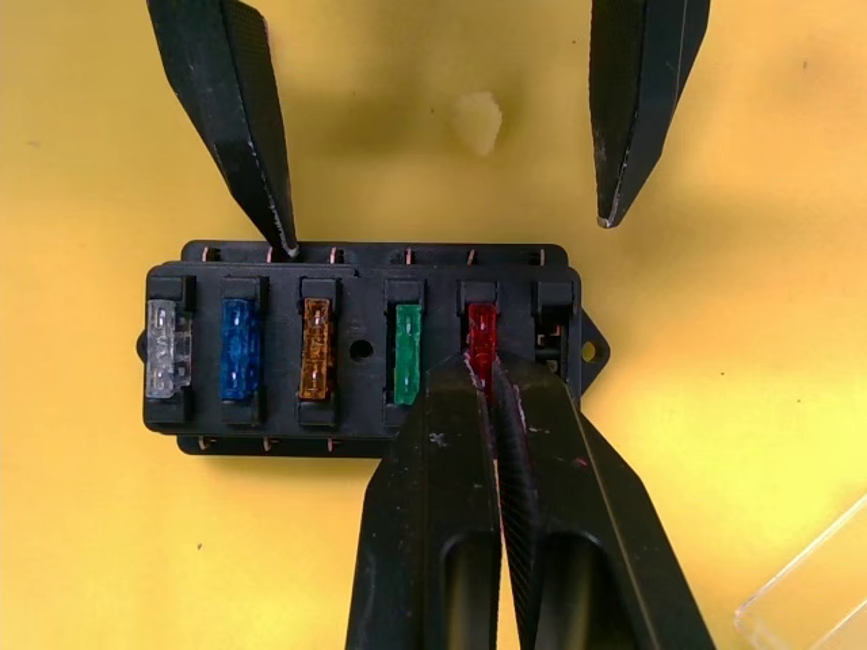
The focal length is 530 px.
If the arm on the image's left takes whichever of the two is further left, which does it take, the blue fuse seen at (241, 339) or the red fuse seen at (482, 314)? the blue fuse
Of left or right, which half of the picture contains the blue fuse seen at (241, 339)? left
